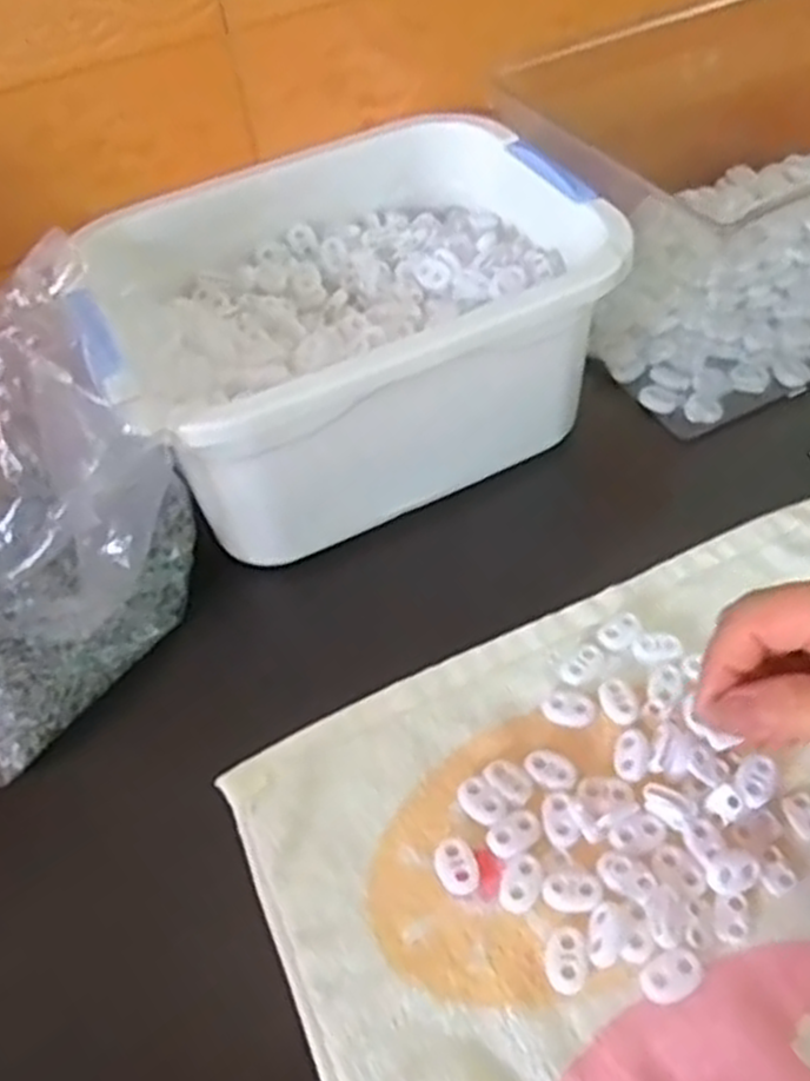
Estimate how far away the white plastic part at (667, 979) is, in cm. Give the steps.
Edges: (644, 994), (698, 959)
Physical size ≈ 2.3 cm
Size in the image = √((698 - 644)² + (994 - 959)²) = 64 px
Focal length ≈ 940 px
Distance from the camera = focal length × physical size / size in the image = 940 × 2.3 / 64 = 33.8 cm
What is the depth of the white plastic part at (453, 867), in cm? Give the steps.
Edges: (456, 838), (456, 896)
Physical size ≈ 2.3 cm
Size in the image = 896 - 838 = 58 px
Distance from the camera = focal length × physical size / size in the image = 940 × 2.3 / 58 = 37.3 cm
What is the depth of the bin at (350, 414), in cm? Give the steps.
Edges: (129, 408), (633, 241)
Physical size ≈ 27.9 cm
Size in the image = √((633 - 129)² + (408 - 241)²) = 531 px
Distance from the camera = focal length × physical size / size in the image = 940 × 27.9 / 531 = 49.4 cm
